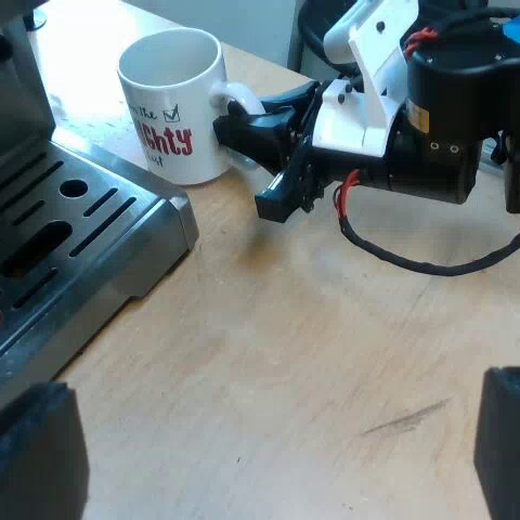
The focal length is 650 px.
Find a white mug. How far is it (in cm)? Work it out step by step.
Pixel: (169, 103)
Edge pixels: (166, 30), (220, 175)
Size in the image = √((220 - 166)² + (175 - 30)²) = 155 px
Actual size ≈ 11.7 cm
Distance = focal length · actual size / size in the image = 650 · 11.7 / 155 = 49.1 cm
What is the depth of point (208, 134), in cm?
50.3
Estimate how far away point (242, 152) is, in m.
0.50
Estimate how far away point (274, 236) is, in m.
0.52
